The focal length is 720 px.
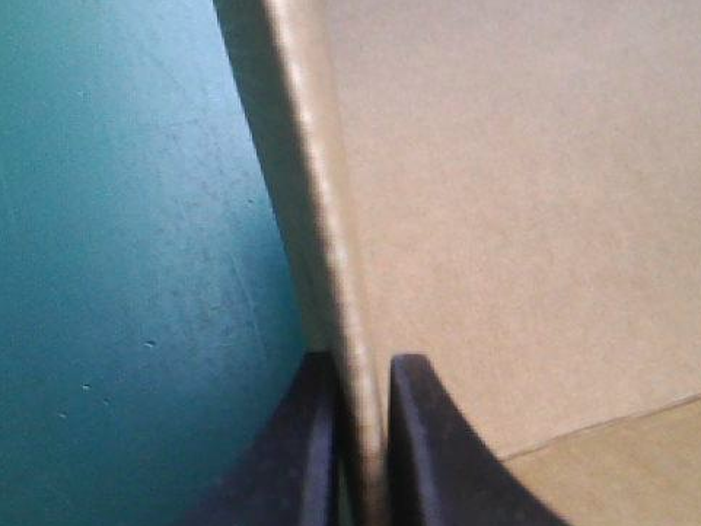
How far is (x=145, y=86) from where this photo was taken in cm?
32.6

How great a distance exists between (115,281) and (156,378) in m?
0.04

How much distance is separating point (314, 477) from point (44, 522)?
0.845 feet

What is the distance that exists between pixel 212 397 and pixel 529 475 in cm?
15.4

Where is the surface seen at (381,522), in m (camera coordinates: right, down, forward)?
(0.005, 0.038, 0.108)

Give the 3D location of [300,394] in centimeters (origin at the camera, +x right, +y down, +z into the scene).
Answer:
(-0.7, 1.8, 10.1)

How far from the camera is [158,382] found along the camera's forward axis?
0.31m

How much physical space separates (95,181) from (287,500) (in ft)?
0.89

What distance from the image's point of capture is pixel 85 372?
0.31 metres

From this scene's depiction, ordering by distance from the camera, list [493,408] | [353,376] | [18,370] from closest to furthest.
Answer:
1. [353,376]
2. [493,408]
3. [18,370]

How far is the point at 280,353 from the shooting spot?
0.32 m

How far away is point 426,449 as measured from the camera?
8.8 cm

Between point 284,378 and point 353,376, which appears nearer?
point 353,376

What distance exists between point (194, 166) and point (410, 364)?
23.4 centimetres

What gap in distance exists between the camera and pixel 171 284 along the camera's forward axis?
1.038 feet

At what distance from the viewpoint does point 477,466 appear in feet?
0.28

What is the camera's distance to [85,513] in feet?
0.98

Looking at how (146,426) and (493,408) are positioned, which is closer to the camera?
(493,408)

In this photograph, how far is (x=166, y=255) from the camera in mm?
318

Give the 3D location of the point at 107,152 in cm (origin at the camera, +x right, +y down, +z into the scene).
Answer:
(-10.8, -4.9, 32.0)

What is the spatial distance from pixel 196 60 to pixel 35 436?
0.17 meters

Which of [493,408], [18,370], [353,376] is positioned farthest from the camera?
[18,370]

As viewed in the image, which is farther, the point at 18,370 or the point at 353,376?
the point at 18,370
